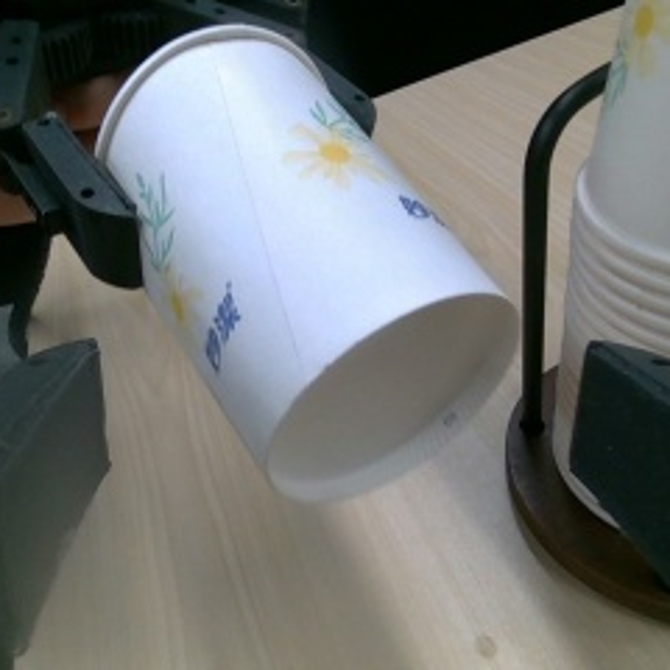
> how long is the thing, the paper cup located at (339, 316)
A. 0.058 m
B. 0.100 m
B
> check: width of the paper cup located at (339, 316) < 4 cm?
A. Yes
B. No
B
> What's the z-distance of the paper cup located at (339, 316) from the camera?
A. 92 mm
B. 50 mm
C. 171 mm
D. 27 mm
A
